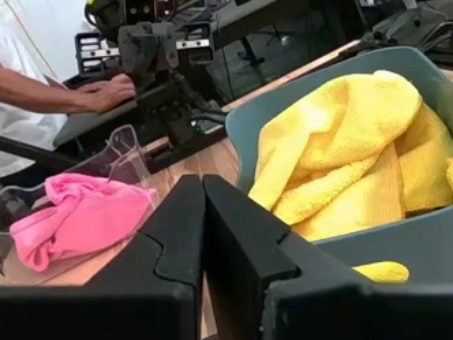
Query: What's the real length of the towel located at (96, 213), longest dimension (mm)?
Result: about 188 mm
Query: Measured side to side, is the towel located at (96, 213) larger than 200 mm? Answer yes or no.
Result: no
